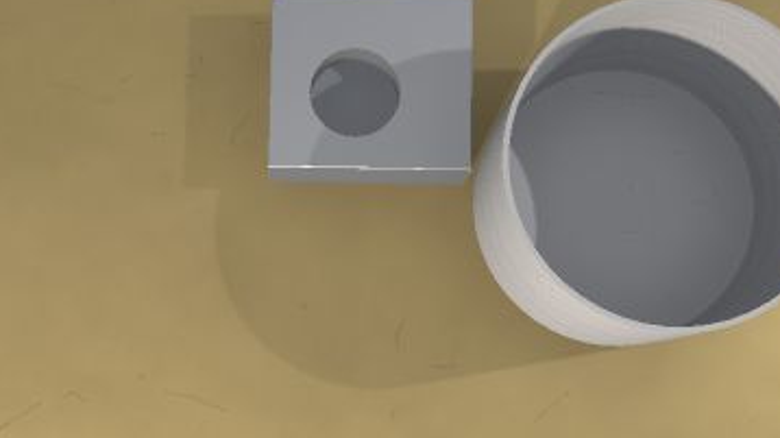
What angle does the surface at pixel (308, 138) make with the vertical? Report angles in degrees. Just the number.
90
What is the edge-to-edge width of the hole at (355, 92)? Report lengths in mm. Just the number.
42
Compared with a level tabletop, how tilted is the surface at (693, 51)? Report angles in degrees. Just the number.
89
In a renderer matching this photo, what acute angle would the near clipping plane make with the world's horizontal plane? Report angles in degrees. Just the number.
9
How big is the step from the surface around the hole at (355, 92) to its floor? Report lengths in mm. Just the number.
20
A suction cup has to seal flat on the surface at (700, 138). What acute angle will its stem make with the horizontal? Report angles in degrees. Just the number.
90
